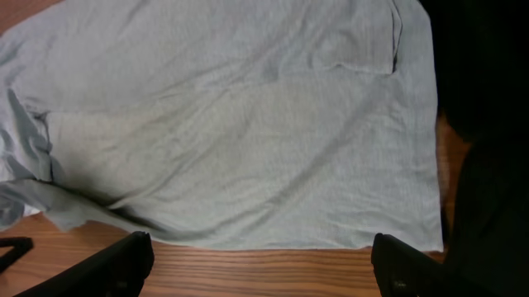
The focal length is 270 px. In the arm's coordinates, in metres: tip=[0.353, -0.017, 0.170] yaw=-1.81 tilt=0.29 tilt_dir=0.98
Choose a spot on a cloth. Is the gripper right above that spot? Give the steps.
Cloth: pixel (232, 115)
Going straight down, the gripper lands at: (313, 126)
Error right in the image ≈ -0.085 m
Error up in the image ≈ 0.005 m
Image right, in the arm's axes = (cos(yaw), sin(yaw)) = (cos(-1.81), sin(-1.81)) = (-0.237, -0.972)
Image up, in the arm's axes = (-sin(yaw), cos(yaw)) = (0.972, -0.237)
Move = error right × image right + error up × image up = -0.085 × (-0.237, -0.972) + 0.005 × (0.972, -0.237) = (0.025, 0.081) m
Target = tip + move = (0.353, -0.017) + (0.025, 0.081) = (0.378, 0.064) m
Length of the move = √(0.025² + 0.081²) = 0.085 m
Lined up (within 0.02 m)? 0.085 ≥ 0.02, so no
